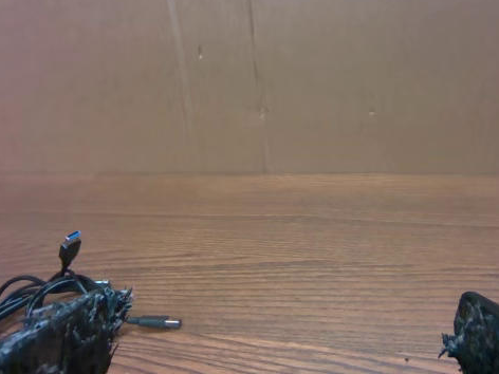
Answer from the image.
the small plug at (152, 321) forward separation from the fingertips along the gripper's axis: 0.173 meters.
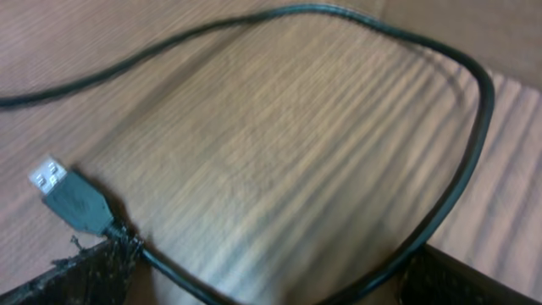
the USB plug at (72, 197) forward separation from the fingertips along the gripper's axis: 0.020 meters.
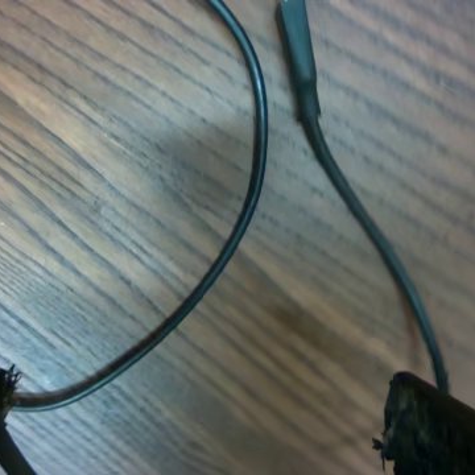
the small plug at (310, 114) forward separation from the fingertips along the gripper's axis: 0.075 meters.
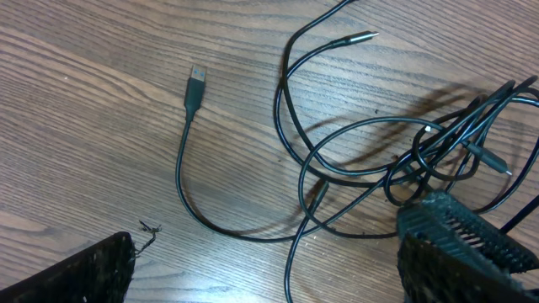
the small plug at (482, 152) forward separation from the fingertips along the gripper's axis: 0.132 meters.
